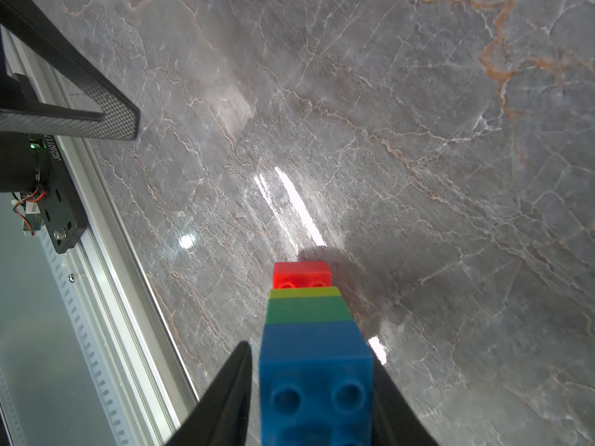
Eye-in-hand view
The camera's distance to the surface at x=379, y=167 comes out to 133 millimetres.
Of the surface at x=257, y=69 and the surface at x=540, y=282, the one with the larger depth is the surface at x=257, y=69.
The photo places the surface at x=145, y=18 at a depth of 198 millimetres.
